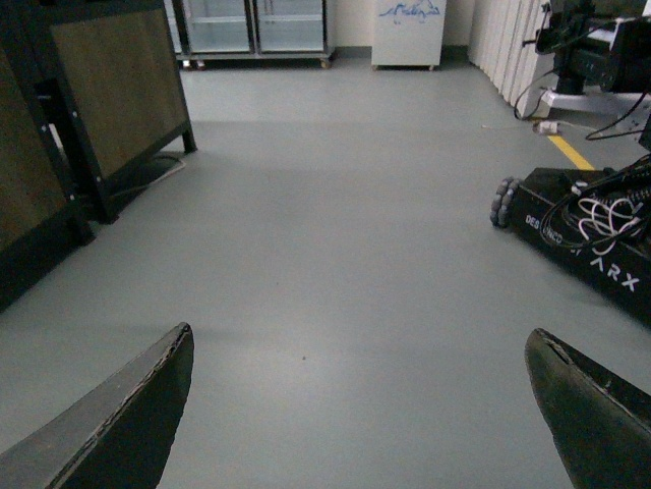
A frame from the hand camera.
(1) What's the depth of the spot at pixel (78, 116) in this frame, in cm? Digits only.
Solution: 117.2
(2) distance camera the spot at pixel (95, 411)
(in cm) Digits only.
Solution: 6.9
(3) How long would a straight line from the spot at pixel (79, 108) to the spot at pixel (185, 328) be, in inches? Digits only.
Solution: 53.3
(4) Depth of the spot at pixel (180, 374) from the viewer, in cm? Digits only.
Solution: 9.0
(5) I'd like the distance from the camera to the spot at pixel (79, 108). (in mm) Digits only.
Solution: 1178
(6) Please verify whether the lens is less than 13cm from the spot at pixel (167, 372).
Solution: yes
